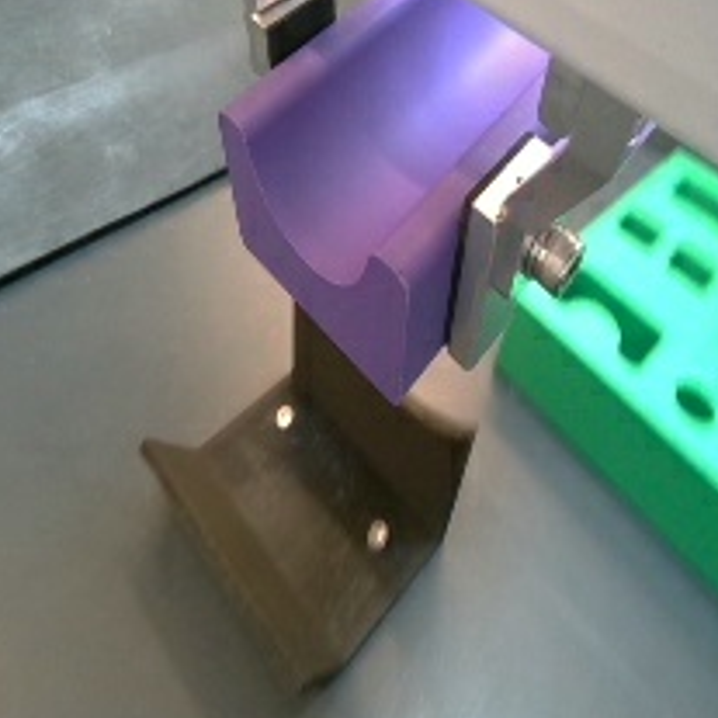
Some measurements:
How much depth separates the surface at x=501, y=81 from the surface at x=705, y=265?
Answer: That's about 20.7 cm.
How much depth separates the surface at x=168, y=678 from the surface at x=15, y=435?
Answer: That's about 5.7 cm.
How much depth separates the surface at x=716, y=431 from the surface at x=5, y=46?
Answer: That's about 7.7 cm.
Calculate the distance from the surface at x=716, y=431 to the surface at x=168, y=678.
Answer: roughly 29.1 cm
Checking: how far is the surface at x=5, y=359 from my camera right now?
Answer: Roughly 33.0 cm.
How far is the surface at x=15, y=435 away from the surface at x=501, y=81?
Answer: It comes to 29.2 cm.
